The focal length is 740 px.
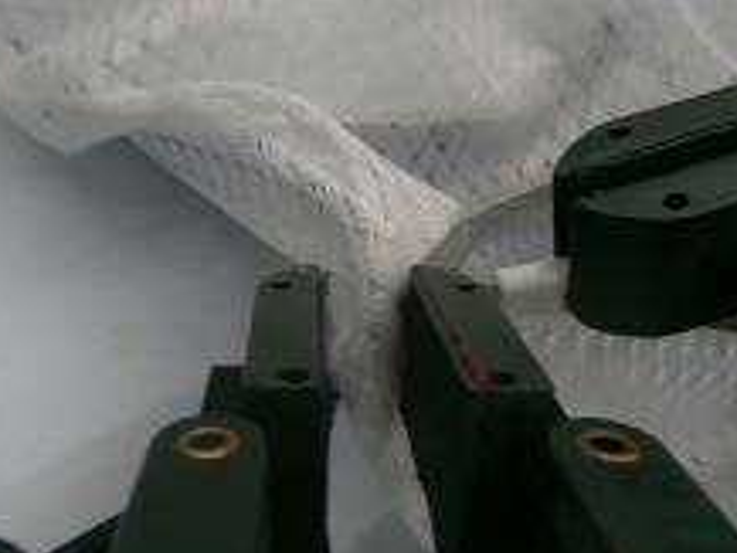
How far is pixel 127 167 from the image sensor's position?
18.5 centimetres

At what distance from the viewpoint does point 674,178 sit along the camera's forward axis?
9.9 centimetres

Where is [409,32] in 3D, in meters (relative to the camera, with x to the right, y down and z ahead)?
(0.009, -0.055, 0.169)

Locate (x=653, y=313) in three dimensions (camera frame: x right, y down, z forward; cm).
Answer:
(3.9, 0.5, 10.6)

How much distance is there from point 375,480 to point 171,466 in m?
0.09

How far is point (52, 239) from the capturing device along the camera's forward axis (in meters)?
0.16

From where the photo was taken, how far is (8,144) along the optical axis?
17.9 centimetres

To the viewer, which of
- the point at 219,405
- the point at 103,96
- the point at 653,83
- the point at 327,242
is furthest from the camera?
the point at 653,83

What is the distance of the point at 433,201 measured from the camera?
0.13 meters

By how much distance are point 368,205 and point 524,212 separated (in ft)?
0.25

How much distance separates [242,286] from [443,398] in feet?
0.30

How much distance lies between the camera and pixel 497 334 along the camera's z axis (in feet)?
0.29

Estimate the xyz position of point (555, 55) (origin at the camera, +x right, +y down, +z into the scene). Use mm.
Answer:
(44, -53, 184)

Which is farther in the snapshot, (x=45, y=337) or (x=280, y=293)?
(x=45, y=337)

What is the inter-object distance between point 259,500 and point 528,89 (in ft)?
0.47

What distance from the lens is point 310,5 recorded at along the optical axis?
161 millimetres

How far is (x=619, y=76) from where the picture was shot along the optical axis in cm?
19.3

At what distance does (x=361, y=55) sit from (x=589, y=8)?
0.06m

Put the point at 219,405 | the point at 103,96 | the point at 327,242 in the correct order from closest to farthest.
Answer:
the point at 219,405 → the point at 327,242 → the point at 103,96

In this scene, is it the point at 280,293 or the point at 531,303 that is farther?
the point at 531,303

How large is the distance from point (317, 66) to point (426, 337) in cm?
8.7

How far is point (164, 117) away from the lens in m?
0.12

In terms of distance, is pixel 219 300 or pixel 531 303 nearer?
pixel 531 303
